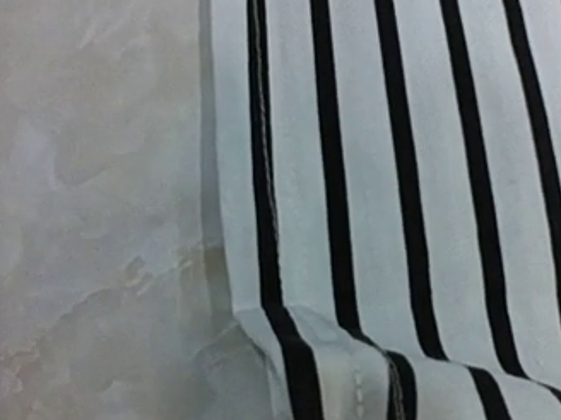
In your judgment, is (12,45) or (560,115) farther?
(12,45)

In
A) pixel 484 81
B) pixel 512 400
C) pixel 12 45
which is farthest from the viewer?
pixel 12 45

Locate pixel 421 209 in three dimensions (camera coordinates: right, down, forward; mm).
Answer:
(35, 0, 143)

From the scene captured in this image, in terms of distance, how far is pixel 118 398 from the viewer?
145 mm

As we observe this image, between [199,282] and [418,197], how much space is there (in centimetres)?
6.0

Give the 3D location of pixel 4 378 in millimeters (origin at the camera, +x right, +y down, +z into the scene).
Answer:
(-82, 47, 153)

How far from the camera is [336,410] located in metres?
0.131

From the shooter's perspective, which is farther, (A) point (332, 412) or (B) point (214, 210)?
(B) point (214, 210)

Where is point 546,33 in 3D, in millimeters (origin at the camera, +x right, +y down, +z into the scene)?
(75, -52, 149)

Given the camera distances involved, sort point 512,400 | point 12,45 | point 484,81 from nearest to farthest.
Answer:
point 512,400
point 484,81
point 12,45

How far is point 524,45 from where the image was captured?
150 mm

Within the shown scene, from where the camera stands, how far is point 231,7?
168mm

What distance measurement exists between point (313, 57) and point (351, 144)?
0.094ft

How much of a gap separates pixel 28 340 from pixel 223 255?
0.207ft

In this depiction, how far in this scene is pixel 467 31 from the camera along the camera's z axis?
153mm

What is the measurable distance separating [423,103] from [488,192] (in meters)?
0.030

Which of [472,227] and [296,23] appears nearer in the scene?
[472,227]

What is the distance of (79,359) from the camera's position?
0.150 metres

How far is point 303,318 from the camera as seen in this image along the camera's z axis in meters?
0.141

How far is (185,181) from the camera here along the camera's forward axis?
0.514 feet

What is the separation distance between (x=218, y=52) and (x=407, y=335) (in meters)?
0.095

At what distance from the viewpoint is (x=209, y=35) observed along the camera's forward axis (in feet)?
0.548

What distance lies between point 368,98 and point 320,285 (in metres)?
0.052
